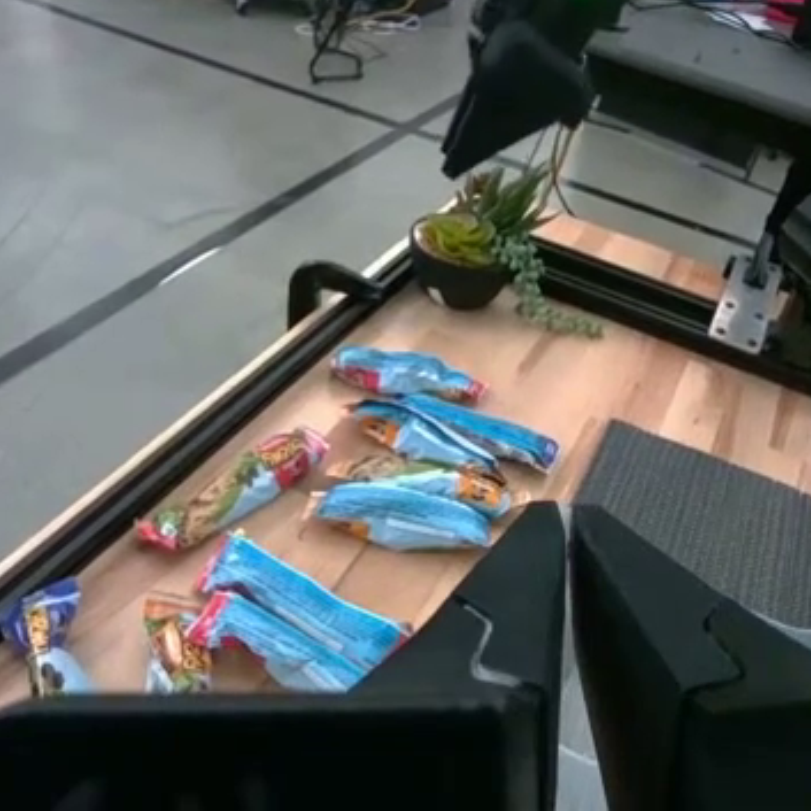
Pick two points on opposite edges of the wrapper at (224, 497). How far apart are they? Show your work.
True size ≈ 12.5 cm
Edge pixels: (155, 543), (319, 437)
Apparent size = √((319 - 155)² + (543 - 437)²) = 195 px
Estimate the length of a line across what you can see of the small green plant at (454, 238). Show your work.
True size ≈ 6.5 cm
Edge pixels: (421, 238), (495, 238)
Apparent size = 495 - 421 = 74 px
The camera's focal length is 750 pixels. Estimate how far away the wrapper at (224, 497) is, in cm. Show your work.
Distance = focal length · true size / apparent size = 750 · 12.5 / 195 = 48.1 cm
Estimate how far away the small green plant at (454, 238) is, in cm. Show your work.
Distance = focal length · true size / apparent size = 750 · 6.5 / 74 = 65.9 cm
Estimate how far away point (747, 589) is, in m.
0.501
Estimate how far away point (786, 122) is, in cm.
88.8
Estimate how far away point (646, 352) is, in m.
0.693
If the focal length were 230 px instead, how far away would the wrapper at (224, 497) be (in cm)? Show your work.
Distance = focal length · true size / apparent size = 230 · 12.5 / 195 = 14.7 cm
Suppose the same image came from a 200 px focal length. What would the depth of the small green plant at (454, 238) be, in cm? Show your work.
Distance = focal length · true size / apparent size = 200 · 6.5 / 74 = 17.6 cm
